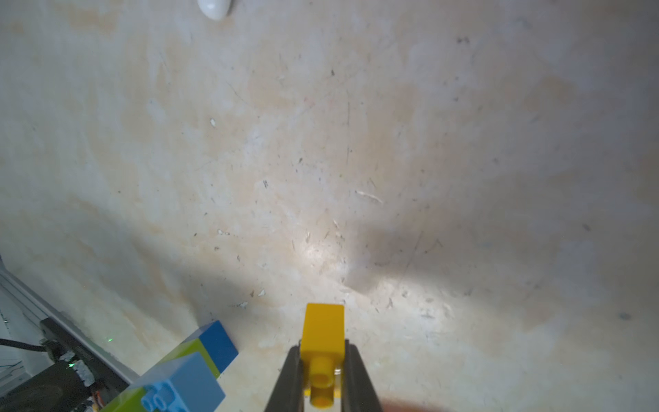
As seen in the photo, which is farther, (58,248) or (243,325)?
(58,248)

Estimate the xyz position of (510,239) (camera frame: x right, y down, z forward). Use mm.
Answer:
(76, 8, 94)

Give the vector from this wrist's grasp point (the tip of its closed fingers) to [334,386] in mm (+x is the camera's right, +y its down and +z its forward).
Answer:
(3, 1, -19)

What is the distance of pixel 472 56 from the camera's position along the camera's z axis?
8.3 centimetres

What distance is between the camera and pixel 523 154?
0.09 metres

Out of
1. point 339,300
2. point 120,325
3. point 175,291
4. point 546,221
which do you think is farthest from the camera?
point 120,325

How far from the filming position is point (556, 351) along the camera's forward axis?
0.10m

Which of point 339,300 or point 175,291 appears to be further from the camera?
point 175,291

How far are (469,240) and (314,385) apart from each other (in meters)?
0.08

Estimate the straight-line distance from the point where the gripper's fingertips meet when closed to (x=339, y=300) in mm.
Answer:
43

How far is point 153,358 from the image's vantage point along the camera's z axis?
0.27 m

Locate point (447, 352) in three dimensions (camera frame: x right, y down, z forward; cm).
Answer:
(6.3, 6.4, 11.9)

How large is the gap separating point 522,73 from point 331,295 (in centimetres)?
12.5

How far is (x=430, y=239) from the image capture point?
0.348 ft

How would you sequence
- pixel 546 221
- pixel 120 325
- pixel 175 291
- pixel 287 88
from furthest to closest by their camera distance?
pixel 120 325 > pixel 175 291 > pixel 287 88 > pixel 546 221

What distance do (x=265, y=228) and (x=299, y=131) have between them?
0.06m

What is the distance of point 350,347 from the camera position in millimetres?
83

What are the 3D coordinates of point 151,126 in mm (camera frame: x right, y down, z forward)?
(-119, -59, 159)

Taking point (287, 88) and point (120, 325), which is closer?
point (287, 88)

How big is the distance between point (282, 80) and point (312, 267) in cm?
9.5

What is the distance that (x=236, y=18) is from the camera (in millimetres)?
113

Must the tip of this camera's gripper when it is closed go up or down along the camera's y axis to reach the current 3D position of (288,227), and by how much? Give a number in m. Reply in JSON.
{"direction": "up", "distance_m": 0.046}

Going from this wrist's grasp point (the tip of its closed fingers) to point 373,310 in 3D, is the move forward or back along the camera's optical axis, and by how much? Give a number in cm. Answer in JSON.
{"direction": "forward", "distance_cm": 3.5}

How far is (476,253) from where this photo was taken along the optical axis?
10.0cm

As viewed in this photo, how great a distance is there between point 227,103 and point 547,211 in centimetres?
15.5

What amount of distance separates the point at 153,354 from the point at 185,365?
0.18 m

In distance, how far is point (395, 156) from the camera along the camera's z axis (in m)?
0.10
